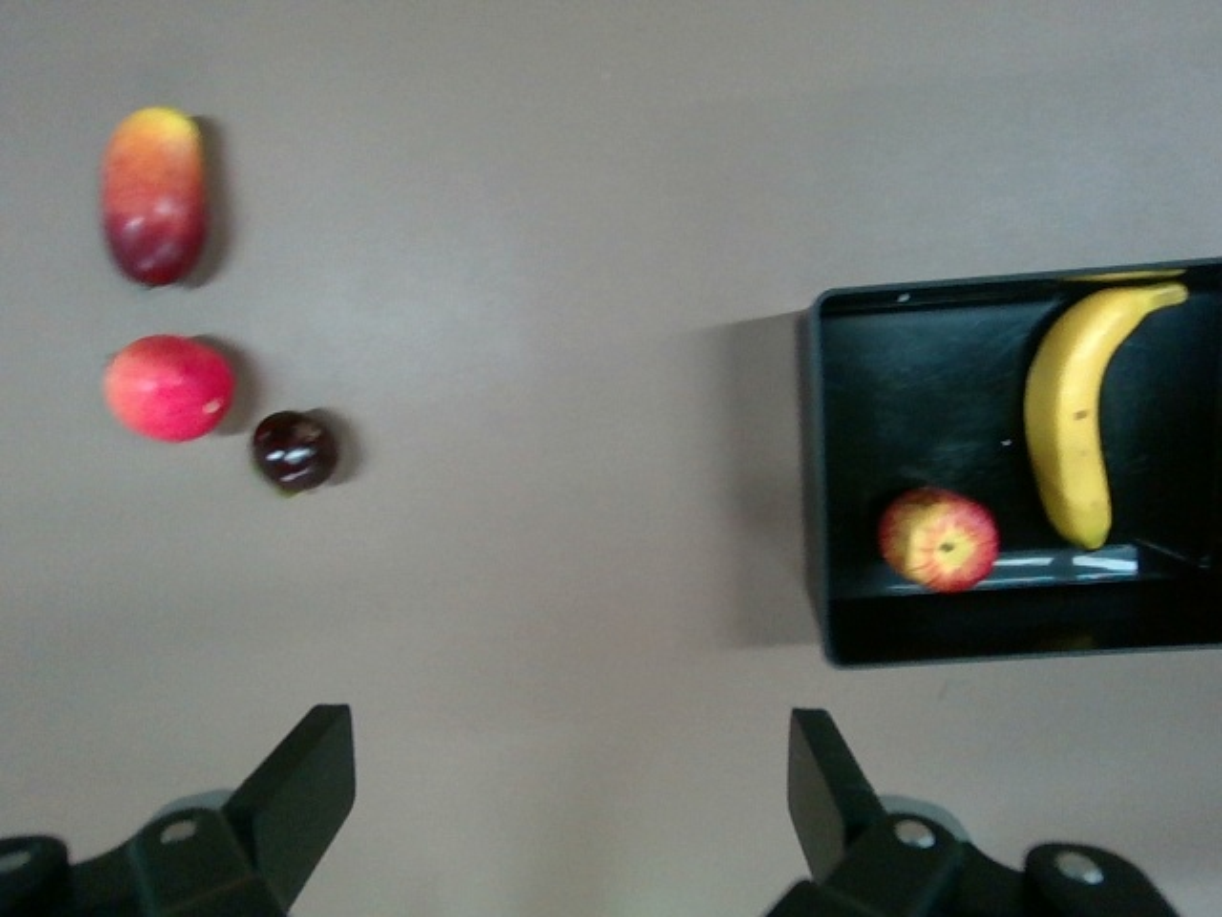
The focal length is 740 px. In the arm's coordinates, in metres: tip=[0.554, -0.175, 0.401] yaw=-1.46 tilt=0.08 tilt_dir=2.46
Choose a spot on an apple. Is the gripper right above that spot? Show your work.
Apple: at (940, 539)
Going straight down, the gripper lands at: (635, 470)
Gap right in the image ≈ 0.207 m
Gap up in the image ≈ -0.039 m
Image right, in the arm's axes = (cos(yaw), sin(yaw)) = (cos(-1.46), sin(-1.46)) = (0.111, -0.994)
Image up, in the arm's axes = (-sin(yaw), cos(yaw)) = (0.994, 0.111)
Move = gap right · image right + gap up · image up = 0.207 · (0.111, -0.994) + (-0.039) · (0.994, 0.111) = (-0.016, -0.210) m
Goal = tip + move = (0.554, -0.175) + (-0.016, -0.210) = (0.538, -0.385) m
Length of the move = √((-0.016)² + (-0.210)²) = 0.211 m
Lined up (within 0.02 m)? 0.211 ≥ 0.02, so no
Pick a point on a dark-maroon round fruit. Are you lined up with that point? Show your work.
Dark-maroon round fruit: at (294, 449)
Going straight down, the gripper lands at: (635, 470)
Gap right in the image ≈ -0.241 m
Gap up in the image ≈ 0.026 m
Image right, in the arm's axes = (cos(yaw), sin(yaw)) = (cos(-1.46), sin(-1.46)) = (0.111, -0.994)
Image up, in the arm's axes = (-sin(yaw), cos(yaw)) = (0.994, 0.111)
Move = gap right · image right + gap up · image up = -0.241 · (0.111, -0.994) + 0.026 · (0.994, 0.111) = (-0.001, 0.242) m
Goal = tip + move = (0.554, -0.175) + (-0.001, 0.242) = (0.553, 0.067) m
Length of the move = √((-0.001)² + 0.242²) = 0.242 m
Lined up (within 0.02 m)? 0.242 ≥ 0.02, so no
